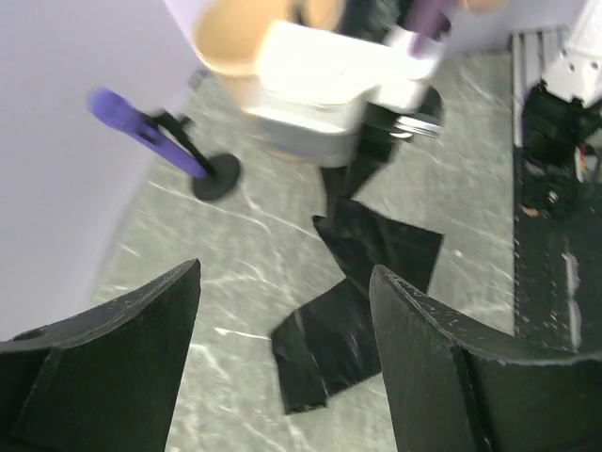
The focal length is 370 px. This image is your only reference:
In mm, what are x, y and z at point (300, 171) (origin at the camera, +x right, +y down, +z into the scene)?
(1, -107, 702)

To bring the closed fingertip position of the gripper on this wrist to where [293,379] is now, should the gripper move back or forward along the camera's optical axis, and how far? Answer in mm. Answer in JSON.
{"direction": "forward", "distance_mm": 374}

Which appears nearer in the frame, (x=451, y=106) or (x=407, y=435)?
(x=407, y=435)

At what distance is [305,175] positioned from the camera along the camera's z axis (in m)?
0.694

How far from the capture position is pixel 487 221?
0.553m

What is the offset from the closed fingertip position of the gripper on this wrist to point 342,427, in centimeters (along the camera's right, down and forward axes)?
(6.3, 24.5, 33.2)

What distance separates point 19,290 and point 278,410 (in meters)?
0.476

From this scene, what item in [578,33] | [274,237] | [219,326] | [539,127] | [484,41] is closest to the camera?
[578,33]

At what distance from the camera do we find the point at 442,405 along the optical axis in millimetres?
74

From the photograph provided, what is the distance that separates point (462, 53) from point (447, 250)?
0.435m

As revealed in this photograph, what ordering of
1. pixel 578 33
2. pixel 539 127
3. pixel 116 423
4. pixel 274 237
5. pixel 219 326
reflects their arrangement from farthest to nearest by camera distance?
pixel 274 237 > pixel 219 326 > pixel 539 127 > pixel 578 33 > pixel 116 423

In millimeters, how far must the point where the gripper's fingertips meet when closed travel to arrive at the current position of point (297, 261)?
466

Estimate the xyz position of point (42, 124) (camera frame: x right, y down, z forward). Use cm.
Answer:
(-43.8, -17.6, 62.0)

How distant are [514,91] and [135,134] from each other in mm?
643

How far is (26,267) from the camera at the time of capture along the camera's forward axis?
62.0cm

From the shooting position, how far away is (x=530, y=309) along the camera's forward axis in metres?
0.481

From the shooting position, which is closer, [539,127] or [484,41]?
[539,127]

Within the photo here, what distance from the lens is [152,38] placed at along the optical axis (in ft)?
2.637

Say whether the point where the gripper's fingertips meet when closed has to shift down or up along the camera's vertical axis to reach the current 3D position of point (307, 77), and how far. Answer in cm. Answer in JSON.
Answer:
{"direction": "up", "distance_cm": 7.1}

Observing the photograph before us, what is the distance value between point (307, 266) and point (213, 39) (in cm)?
40.5

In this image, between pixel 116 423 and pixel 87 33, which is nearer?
pixel 116 423

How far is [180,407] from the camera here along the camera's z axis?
0.556m

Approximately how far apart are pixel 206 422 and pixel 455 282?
0.416 meters

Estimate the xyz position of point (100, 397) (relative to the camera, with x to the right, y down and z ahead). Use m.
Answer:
(-0.041, 0.035, 0.075)

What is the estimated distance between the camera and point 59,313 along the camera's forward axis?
2.247 feet

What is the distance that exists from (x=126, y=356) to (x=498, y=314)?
51.5cm

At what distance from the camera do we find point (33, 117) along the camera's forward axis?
60.4 cm
